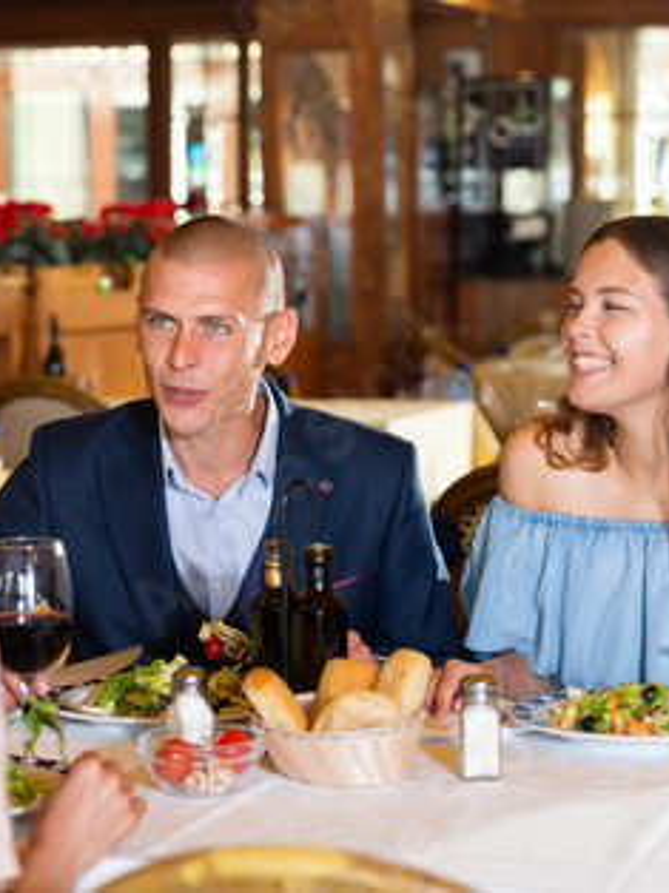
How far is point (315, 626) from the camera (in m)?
2.162
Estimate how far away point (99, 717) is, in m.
2.111
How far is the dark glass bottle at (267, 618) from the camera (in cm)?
218.8
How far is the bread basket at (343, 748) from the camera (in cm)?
186.4
